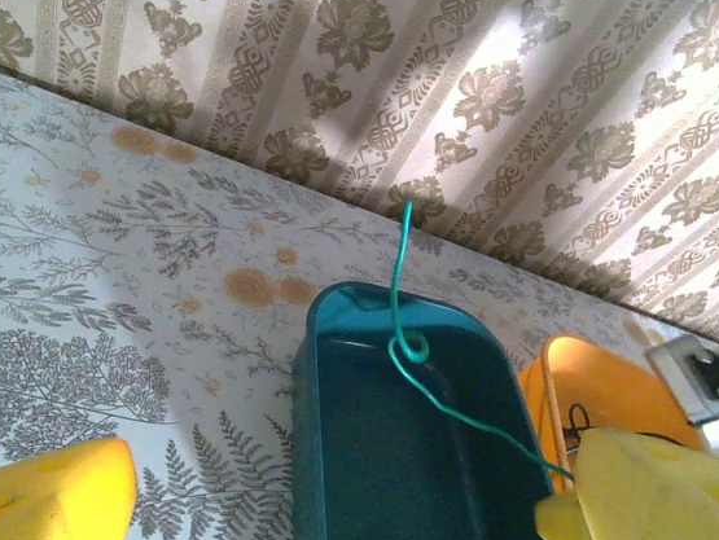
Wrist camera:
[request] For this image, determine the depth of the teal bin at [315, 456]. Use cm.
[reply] 26.0 cm
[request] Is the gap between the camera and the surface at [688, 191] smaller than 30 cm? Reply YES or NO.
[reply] NO
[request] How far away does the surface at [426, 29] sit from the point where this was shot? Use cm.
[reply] 43.2 cm
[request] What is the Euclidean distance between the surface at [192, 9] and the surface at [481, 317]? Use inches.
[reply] 15.2 in
